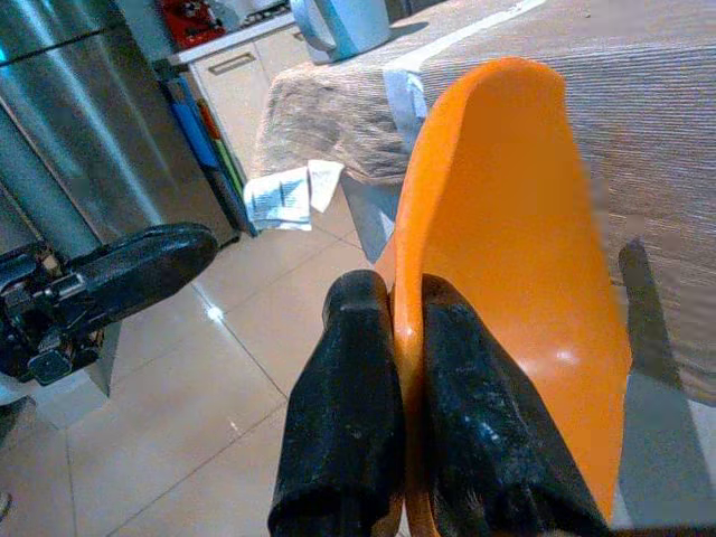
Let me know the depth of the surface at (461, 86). About 4.3 inches
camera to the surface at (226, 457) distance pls About 39.0 inches
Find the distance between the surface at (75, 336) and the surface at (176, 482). About 36.6 inches
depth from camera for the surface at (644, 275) About 8.2 inches
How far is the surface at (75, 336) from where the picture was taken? About 8.0 inches
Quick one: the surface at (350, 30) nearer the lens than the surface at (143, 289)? No
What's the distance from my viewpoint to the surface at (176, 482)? About 38.5 inches
